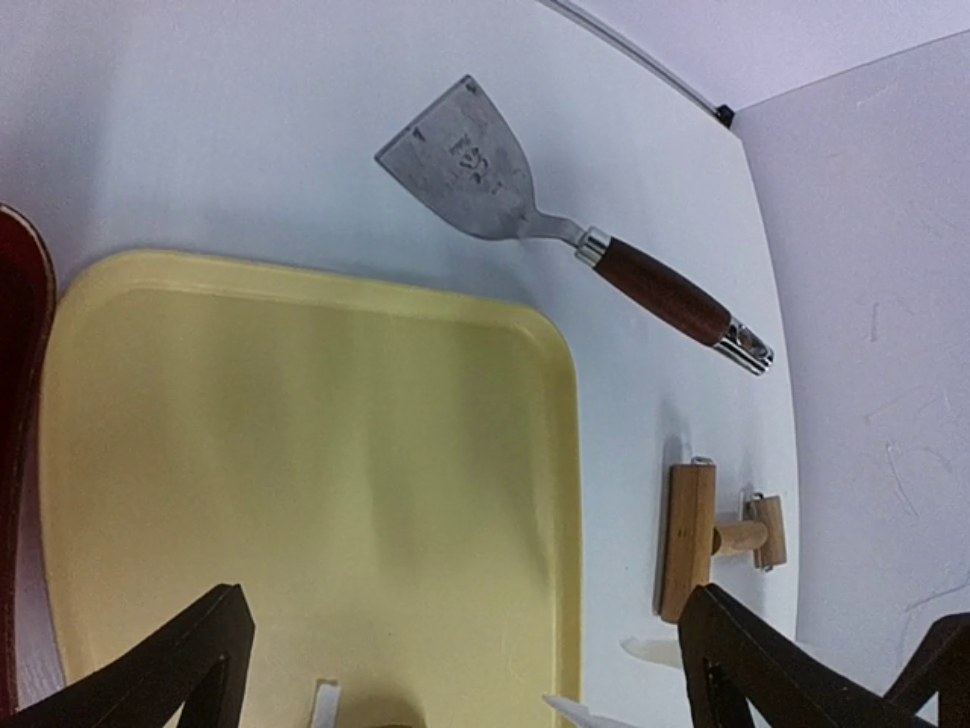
> Along the approach direction, how far must the gripper still advance to reach the spatula at column 463, row 169? I need it in cm. Reply in plain English.
Only counting the approach direction, the spatula at column 463, row 169 is forward of the fingertip plane by 19.5 cm.
> sideways move needed to align with the spatula at column 463, row 169? I need it in cm. Reply in plain English.
The off-center distance of the spatula at column 463, row 169 from the gripper centerline is 0.5 cm to the left.
